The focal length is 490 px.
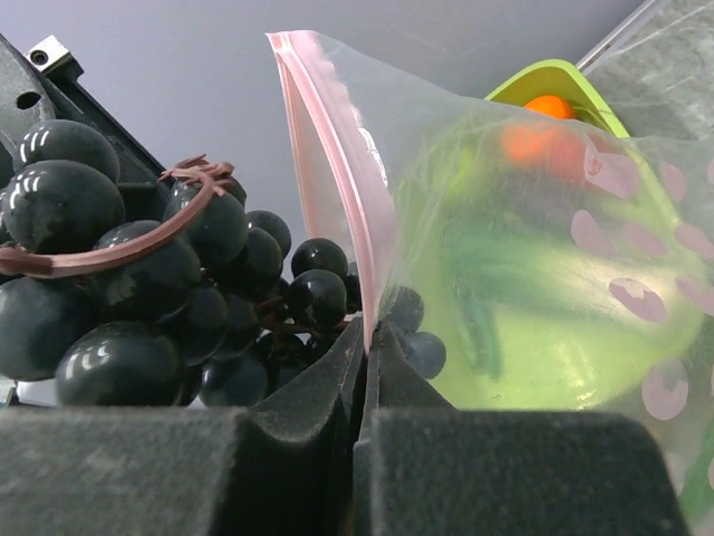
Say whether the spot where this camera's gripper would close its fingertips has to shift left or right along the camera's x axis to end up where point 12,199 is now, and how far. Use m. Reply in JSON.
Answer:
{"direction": "left", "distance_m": 0.081}

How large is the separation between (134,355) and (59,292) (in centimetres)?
2.2

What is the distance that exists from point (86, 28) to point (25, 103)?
0.424 metres

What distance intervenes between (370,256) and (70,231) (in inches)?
2.75

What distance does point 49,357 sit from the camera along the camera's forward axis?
0.345ft

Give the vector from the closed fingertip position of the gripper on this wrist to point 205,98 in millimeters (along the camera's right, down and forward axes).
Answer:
(-183, -219, 436)

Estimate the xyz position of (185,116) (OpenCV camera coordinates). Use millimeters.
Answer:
(-206, -183, 600)

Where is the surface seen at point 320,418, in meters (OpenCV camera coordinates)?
(-0.005, 0.022, 0.072)

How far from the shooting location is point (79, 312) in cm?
10.8

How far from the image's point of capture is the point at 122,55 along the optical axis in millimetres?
534

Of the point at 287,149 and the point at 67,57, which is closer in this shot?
the point at 67,57

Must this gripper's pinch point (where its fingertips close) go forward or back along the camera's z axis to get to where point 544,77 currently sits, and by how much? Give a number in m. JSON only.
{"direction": "forward", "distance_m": 0.363}

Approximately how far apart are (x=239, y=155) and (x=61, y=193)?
22.25 inches

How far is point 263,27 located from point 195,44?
7.6cm

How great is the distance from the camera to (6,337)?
102mm

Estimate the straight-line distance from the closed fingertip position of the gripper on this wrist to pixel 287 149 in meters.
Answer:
0.545

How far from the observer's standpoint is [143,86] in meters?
0.564

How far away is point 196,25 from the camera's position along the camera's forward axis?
519 mm

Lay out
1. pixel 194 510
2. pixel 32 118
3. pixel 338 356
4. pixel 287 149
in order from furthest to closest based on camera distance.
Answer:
pixel 287 149, pixel 32 118, pixel 338 356, pixel 194 510

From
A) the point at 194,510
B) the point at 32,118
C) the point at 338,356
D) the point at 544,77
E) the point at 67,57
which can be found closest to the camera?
the point at 194,510

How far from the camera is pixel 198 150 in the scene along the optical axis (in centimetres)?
63.9

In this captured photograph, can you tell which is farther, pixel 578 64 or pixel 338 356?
pixel 578 64

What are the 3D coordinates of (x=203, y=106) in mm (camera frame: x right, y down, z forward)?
(-184, -194, 594)

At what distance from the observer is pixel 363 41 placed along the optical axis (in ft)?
1.813

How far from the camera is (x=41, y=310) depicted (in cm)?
10.4

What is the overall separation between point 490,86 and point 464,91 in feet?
0.111

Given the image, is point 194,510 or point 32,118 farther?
point 32,118
